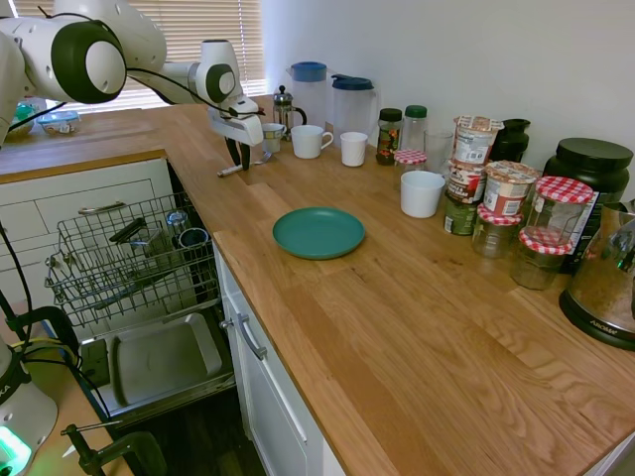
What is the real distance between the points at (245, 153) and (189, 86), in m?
0.249
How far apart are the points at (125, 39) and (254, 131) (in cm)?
42.3
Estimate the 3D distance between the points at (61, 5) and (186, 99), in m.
0.351
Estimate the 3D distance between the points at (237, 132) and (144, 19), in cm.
41.4
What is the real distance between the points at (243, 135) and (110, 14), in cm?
46.8
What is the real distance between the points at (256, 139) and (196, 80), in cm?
20.9
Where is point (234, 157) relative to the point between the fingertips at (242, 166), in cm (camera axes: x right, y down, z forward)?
-2.3, -2.6, -0.6
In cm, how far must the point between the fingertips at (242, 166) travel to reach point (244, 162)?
4.1
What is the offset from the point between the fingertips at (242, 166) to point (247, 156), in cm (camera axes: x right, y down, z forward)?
2.4, -1.9, -5.0
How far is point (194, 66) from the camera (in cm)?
88.4
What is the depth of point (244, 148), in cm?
108.0
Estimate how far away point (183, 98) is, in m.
0.918
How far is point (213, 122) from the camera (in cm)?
111.0
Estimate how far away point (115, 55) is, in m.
0.539
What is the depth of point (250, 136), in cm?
101.1
